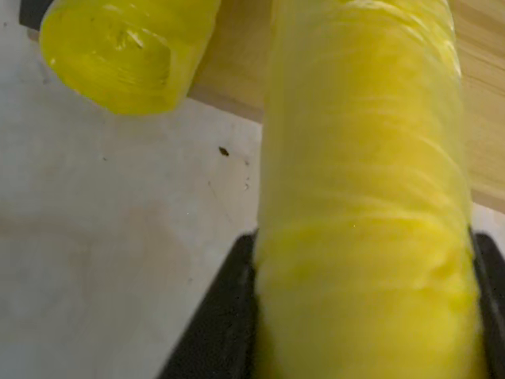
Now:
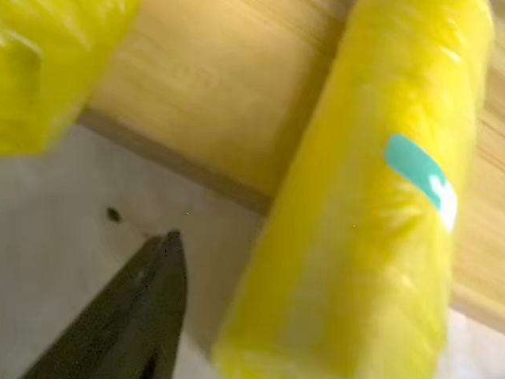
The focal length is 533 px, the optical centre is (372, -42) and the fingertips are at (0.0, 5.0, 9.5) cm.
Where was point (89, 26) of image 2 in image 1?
[190, 27]
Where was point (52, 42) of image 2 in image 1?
[172, 37]
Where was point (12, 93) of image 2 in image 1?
[149, 78]
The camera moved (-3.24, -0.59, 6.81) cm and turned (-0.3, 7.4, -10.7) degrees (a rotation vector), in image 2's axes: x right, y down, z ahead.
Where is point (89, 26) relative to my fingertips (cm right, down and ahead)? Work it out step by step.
Same point in image 1: (190, 27)
Lens distortion: small, but non-square pixels can throw off triangulation
Depth by eye ≈ 10.8 cm
Right of the camera = (x - centre x) * depth / focal length = (89 - 372) * 10.8 / 533 = -5.7 cm
Down from the camera = (y - centre y) * depth / focal length = (26 - (-42)) * 10.8 / 533 = 1.4 cm
Offset = (right, down, depth) - fingertips = (-5.7, 1.4, 10.8) - (0.0, 5.0, 9.5) = (-5.7, -3.6, 1.3) cm
Between the fingers? no
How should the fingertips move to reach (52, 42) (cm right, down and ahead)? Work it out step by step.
Same point in image 1: (172, 37)
Lens distortion: small
Without the rotation = (172, 37) rotated by (0.3, -7.4, 10.7) degrees = (78, -9)
Shift in y = -9 - 42 = -51 px
Pixels from centre = -9 - (-42) = 33 px
Depth = (focal length * move down - pixels from centre * move ahead) / shift = (533 * (-0.59) - 33 * 6.81) / (-51) = (-314.47 - 224.73) / (-51) = -539.2 / (-51) = 10.6 cm
Right of the camera = (x - centre x) * depth / focal length = (52 - 372) * 10.6 / 533 = -6.4 cm
Down from the camera = (y - centre y) * depth / focal length = (42 - (-42)) * 10.6 / 533 = 1.7 cm
Offset = (right, down, depth) - fingertips = (-6.4, 1.7, 10.6) - (0.0, 5.0, 9.5) = (-6.4, -3.3, 1.1) cm
Between the fingers? no
